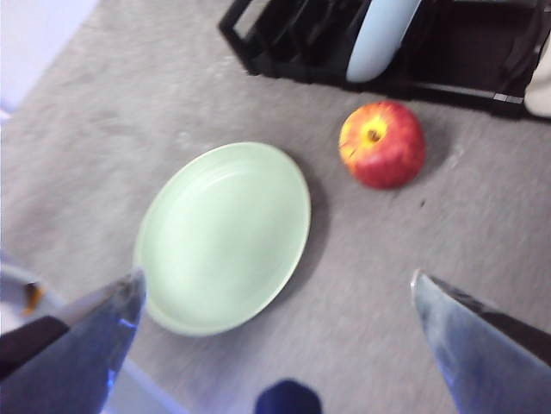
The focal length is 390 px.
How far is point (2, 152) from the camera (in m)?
0.685
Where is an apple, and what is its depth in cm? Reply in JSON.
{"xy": [381, 141], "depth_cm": 31.3}
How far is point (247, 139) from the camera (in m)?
0.461
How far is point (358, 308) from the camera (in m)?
0.327
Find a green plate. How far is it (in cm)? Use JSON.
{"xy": [222, 236], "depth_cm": 41.5}
